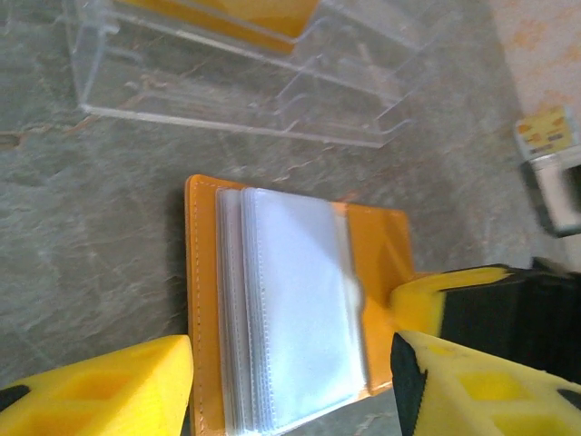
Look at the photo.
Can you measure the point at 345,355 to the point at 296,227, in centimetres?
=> 6.6 centimetres
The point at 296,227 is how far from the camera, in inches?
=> 6.4 inches
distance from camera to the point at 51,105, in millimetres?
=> 123 millimetres
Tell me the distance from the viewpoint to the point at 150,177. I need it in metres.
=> 0.140 metres
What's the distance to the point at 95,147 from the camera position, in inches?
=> 5.1 inches
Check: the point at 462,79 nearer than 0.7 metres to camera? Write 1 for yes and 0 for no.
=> 1
